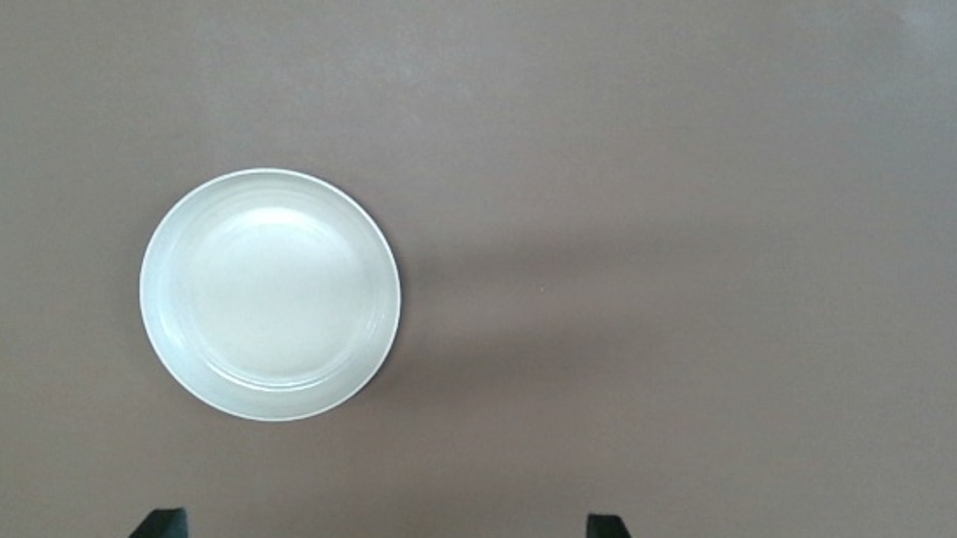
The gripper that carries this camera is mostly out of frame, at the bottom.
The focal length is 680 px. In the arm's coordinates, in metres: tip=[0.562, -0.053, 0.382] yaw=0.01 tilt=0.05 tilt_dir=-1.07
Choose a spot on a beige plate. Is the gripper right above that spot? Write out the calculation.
Beige plate: at (269, 292)
Going straight down, the gripper lands at: (407, 281)
Offset right in the image ≈ -0.110 m
Offset up in the image ≈ -0.007 m
Image right, in the arm's axes = (cos(yaw), sin(yaw)) = (cos(0.01), sin(0.01)) = (1.000, 0.010)
Image up, in the arm's axes = (-sin(yaw), cos(yaw)) = (-0.010, 1.000)
Move = offset right × image right + offset up × image up = -0.110 × (1.000, 0.010) + (-0.007) × (-0.010, 1.000) = (-0.110, -0.008) m
Goal = tip + move = (0.562, -0.053) + (-0.110, -0.008) = (0.452, -0.061) m
Length of the move = √((-0.110)² + (-0.008)²) = 0.110 m
Lined up (within 0.02 m)? 0.110 ≥ 0.02, so no
